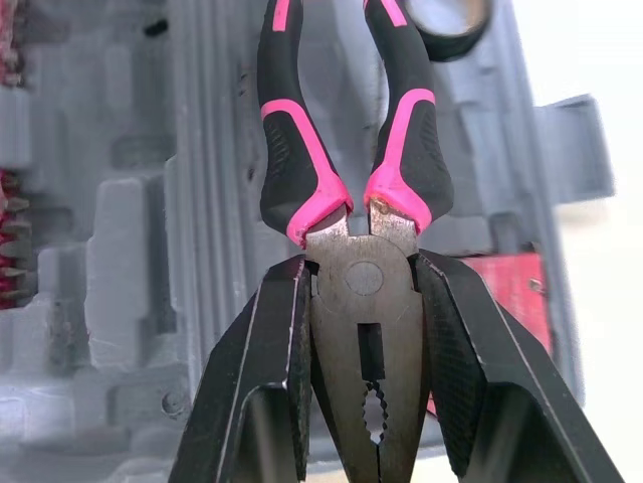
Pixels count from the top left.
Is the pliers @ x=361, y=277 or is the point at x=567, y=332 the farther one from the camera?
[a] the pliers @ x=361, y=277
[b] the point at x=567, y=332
[b]
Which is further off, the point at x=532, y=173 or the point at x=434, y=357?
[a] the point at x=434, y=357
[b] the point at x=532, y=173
[b]
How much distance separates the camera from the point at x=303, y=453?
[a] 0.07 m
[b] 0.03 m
[a]
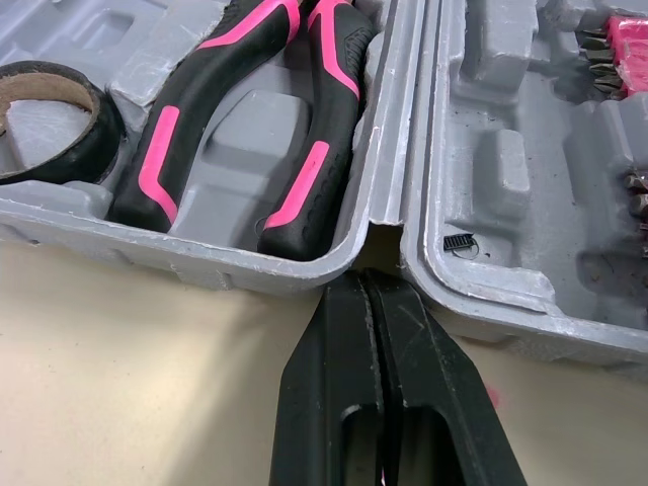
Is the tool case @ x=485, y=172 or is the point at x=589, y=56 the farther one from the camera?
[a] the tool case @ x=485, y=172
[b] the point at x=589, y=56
[b]
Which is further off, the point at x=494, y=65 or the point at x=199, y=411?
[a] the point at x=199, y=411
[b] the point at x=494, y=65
[b]
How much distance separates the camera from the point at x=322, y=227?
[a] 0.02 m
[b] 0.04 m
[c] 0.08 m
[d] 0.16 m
[c]
